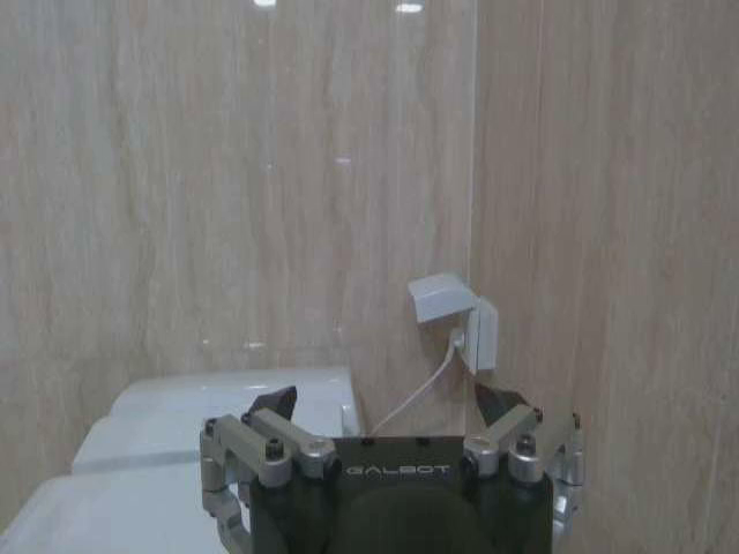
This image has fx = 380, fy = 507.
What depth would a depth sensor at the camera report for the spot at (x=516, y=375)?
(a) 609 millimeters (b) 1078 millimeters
(a) 609 millimeters
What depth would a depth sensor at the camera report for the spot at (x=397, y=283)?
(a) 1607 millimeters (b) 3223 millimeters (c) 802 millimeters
(c) 802 millimeters
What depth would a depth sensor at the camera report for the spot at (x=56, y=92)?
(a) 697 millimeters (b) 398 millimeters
(a) 697 millimeters
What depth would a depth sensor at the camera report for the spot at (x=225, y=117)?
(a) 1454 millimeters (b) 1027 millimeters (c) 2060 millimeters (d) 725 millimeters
(d) 725 millimeters
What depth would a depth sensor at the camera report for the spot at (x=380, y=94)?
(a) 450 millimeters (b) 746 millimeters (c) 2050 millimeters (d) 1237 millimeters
(b) 746 millimeters
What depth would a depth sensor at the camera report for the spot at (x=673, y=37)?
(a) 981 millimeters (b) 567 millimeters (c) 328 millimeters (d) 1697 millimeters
(c) 328 millimeters
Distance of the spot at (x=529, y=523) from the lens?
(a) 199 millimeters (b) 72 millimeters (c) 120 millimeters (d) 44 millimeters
(c) 120 millimeters
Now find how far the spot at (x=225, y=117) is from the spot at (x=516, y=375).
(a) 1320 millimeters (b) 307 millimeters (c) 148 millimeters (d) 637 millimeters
(d) 637 millimeters
